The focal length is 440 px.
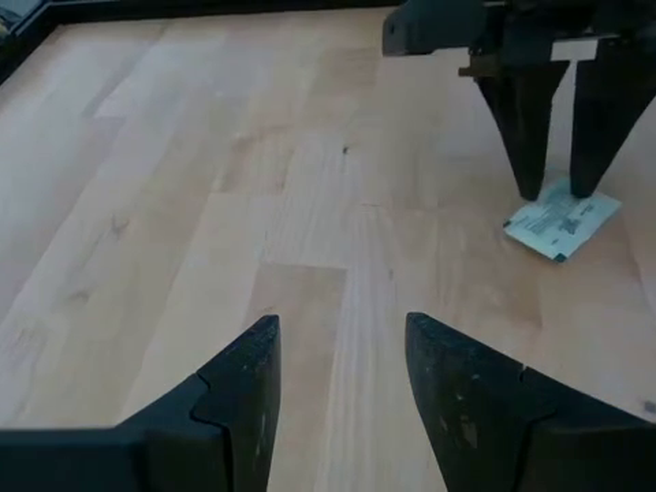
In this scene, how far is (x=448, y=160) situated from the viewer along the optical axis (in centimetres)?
27.9

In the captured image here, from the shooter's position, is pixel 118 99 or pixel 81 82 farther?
pixel 81 82

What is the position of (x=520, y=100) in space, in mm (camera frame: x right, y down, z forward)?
(89, -68, 212)

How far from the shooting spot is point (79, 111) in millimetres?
357

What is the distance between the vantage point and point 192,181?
0.291m

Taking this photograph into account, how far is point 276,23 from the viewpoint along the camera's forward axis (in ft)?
1.338

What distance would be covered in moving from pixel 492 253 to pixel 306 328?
0.104 meters

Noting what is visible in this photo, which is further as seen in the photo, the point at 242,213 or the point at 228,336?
the point at 242,213

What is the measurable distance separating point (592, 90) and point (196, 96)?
27.1 cm

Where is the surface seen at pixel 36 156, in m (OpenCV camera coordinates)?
(-0.225, -0.069, 0.325)

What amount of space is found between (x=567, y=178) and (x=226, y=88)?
0.253 meters

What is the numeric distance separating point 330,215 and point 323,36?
205mm

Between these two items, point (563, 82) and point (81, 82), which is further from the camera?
point (81, 82)

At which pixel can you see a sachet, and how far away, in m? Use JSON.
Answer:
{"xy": [562, 220], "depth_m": 0.238}

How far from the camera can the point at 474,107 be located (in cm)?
30.7

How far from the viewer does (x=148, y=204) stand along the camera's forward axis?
28.2 centimetres

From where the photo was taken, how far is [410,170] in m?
0.277

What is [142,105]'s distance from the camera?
351 mm
